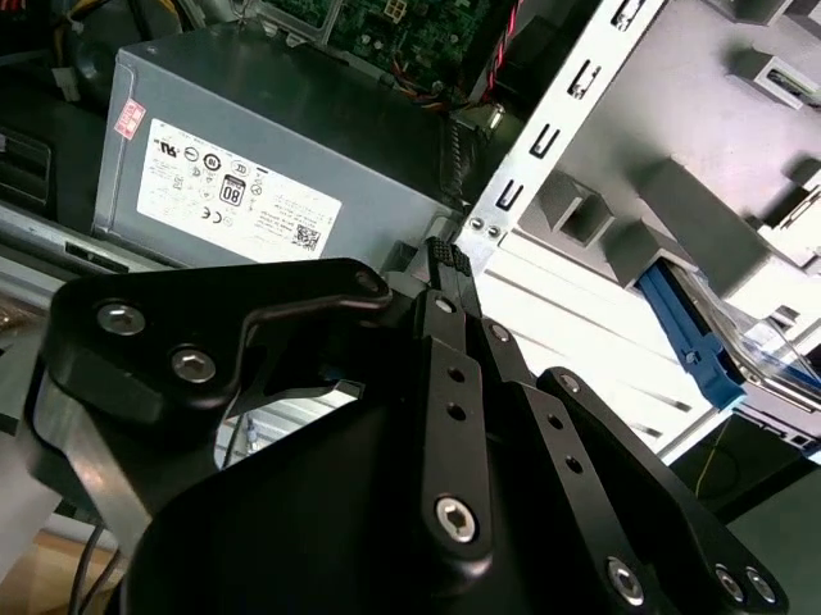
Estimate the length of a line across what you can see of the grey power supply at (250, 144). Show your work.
True size: about 14.7 cm
Endpoints: (105, 143), (440, 147)
Size in pixels = sqrt((440 - 105)^2 + (147 - 143)^2) = 335 px
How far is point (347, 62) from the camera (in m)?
0.303
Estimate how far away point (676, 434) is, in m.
0.482
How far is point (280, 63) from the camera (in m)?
0.246
